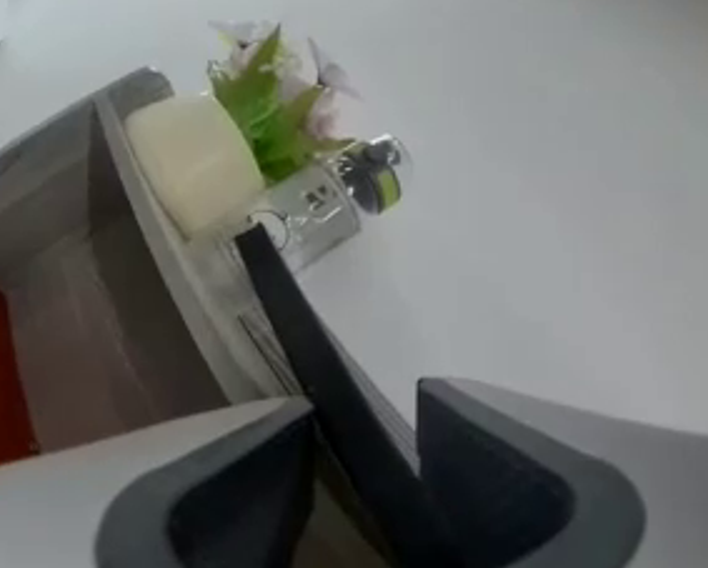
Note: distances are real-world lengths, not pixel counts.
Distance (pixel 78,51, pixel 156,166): 628 mm.
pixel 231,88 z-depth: 284 mm.
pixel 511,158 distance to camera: 380 mm.
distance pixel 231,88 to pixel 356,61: 259 mm.
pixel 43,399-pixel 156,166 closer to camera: Pixel 156,166.
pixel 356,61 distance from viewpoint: 468 mm.
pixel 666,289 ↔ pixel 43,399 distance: 576 mm.
